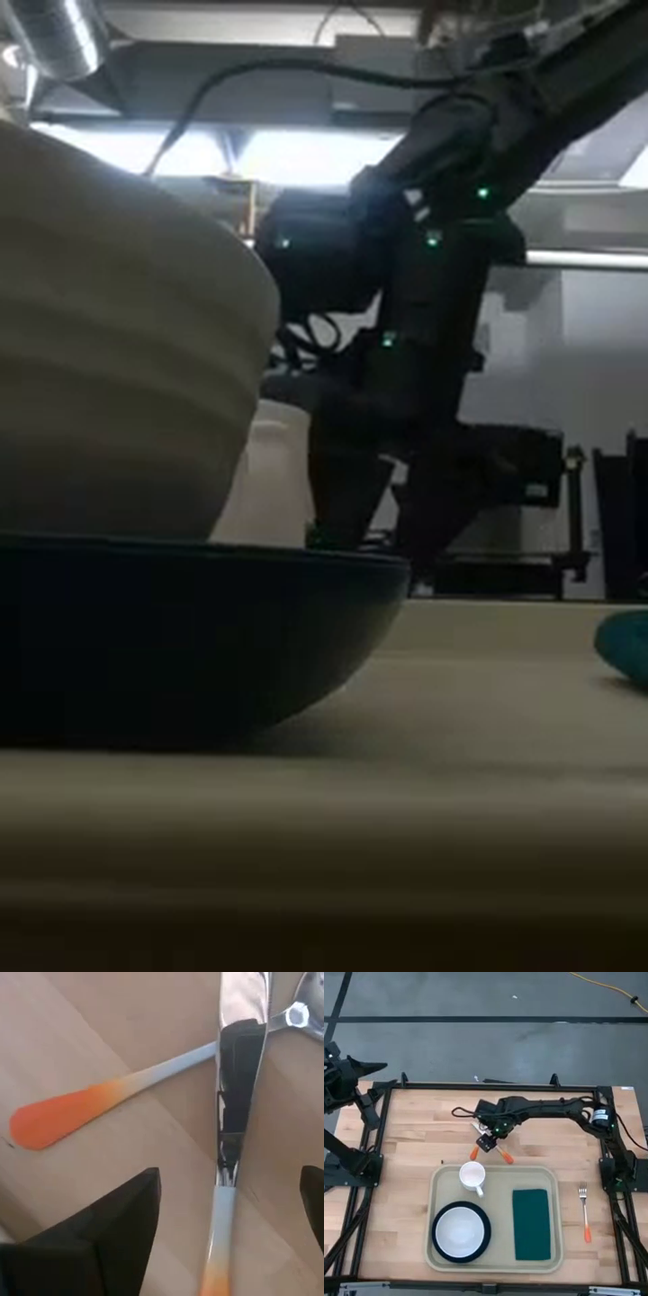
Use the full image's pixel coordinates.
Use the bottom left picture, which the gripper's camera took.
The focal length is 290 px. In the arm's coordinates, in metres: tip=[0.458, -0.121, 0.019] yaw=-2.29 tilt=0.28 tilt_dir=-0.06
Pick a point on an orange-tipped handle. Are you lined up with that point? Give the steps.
Orange-tipped handle: at (220, 1233)
Where the gripper would land: (233, 1170)
Gap right in the picture ≈ -0.006 m
Gap up in the picture ≈ -0.031 m
Picture right, in the arm's axes = (cos(yaw), sin(yaw)) = (cos(-2.29), sin(-2.29)) = (-0.659, -0.752)
Picture up, in the arm's axes = (-sin(yaw), cos(yaw)) = (0.752, -0.659)
Move = gap right × picture right + gap up × picture up = -0.006 × (-0.659, -0.752) + (-0.031) × (0.752, -0.659) = (-0.019, 0.025) m
Target = tip + move = (0.458, -0.121) + (-0.019, 0.025) = (0.439, -0.096) m
Length of the move = √((-0.019)² + 0.025²) = 0.031 m
Lined up (within 0.02 m)? 0.031 ≥ 0.02, so no
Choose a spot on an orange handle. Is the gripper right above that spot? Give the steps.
Orange handle: at (184, 1067)
Where the gripper would land: (233, 1170)
Gap right in the picture ≈ -0.021 m
Gap up in the picture ≈ 0.044 m
Picture right, in the arm's axes = (cos(yaw), sin(yaw)) = (cos(-2.29), sin(-2.29)) = (-0.659, -0.752)
Picture up, in the arm's axes = (-sin(yaw), cos(yaw)) = (0.752, -0.659)
Move = gap right × picture right + gap up × picture up = -0.021 × (-0.659, -0.752) + 0.044 × (0.752, -0.659) = (0.047, -0.013) m
Target = tip + move = (0.458, -0.121) + (0.047, -0.013) = (0.505, -0.134) m
Length of the move = √(0.047² + (-0.013)²) = 0.049 m
Lined up (within 0.02 m)? 0.049 ≥ 0.02, so no
